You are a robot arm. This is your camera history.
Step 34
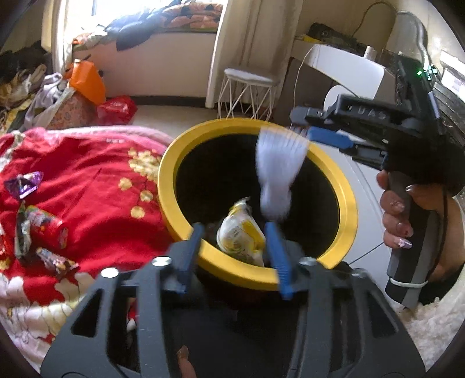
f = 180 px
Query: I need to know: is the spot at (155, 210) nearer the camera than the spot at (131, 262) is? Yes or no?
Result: No
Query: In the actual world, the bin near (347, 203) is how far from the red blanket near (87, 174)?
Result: 37.0 cm
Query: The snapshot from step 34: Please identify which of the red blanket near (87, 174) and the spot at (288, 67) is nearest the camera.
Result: The red blanket near (87, 174)
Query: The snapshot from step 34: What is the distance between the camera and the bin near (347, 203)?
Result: 21.5 cm
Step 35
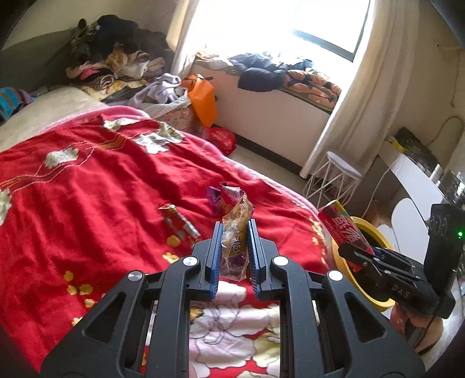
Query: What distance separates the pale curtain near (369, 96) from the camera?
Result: 92.9 cm
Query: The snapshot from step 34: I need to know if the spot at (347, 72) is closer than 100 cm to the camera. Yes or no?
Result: Yes
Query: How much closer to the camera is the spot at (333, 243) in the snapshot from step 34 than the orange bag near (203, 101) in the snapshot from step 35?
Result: 116.5 cm
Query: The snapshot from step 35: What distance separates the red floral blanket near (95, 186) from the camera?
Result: 25.3 cm
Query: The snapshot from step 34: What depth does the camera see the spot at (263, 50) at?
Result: 97.3 cm
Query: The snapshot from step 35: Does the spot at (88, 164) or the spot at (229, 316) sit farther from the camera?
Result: The spot at (88, 164)
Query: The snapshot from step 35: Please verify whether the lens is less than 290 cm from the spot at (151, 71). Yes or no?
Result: Yes
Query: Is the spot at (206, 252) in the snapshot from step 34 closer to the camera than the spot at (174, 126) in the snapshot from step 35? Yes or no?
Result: Yes
